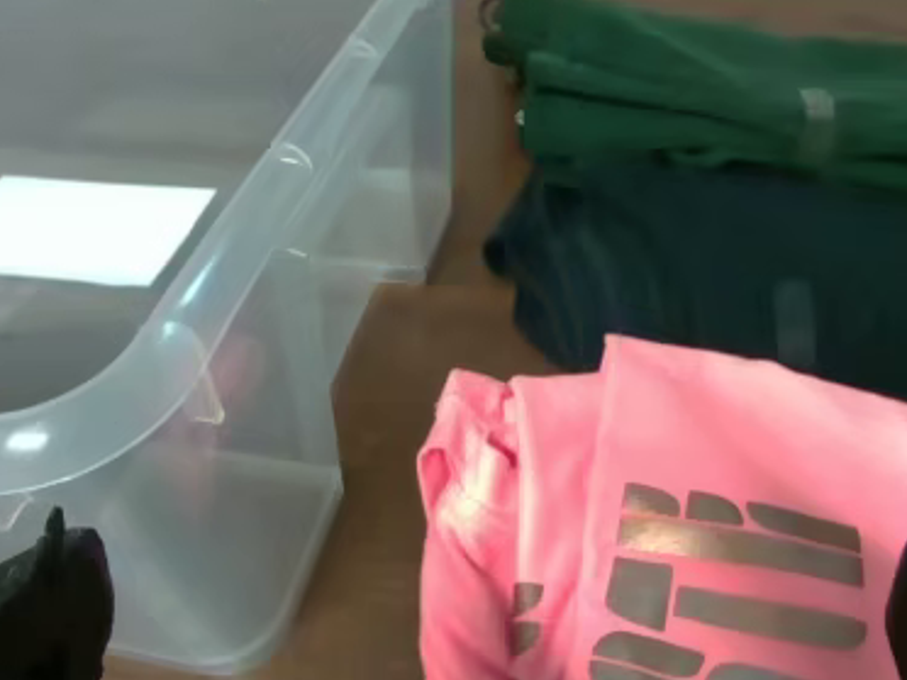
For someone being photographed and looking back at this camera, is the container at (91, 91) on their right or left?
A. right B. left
A.
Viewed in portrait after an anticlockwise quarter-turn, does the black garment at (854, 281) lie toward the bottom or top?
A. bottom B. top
B.
